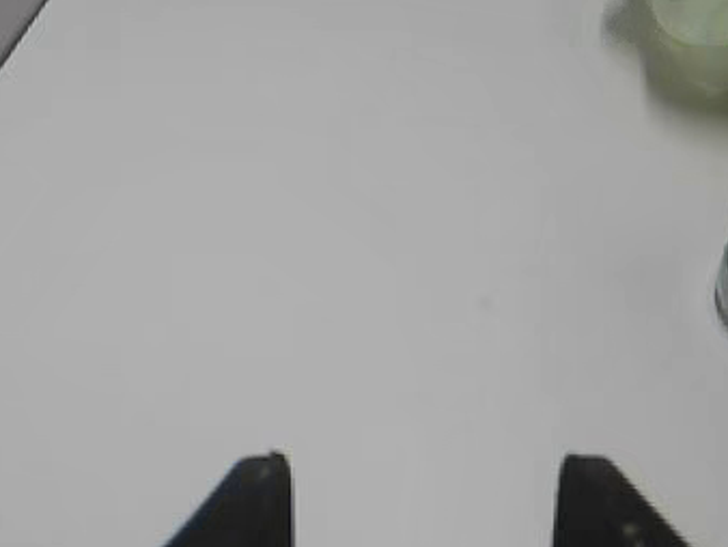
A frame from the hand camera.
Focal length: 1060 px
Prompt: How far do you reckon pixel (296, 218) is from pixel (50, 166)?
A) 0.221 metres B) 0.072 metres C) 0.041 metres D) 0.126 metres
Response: D) 0.126 metres

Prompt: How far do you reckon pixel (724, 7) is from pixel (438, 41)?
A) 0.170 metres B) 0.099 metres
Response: A) 0.170 metres

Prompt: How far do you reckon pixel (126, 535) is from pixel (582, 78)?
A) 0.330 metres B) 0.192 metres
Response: A) 0.330 metres

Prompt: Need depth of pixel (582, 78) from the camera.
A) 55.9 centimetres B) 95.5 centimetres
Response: A) 55.9 centimetres

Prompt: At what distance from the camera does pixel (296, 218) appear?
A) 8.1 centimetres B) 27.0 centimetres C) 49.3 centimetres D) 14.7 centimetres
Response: C) 49.3 centimetres

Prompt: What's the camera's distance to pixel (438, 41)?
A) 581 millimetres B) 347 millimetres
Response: A) 581 millimetres

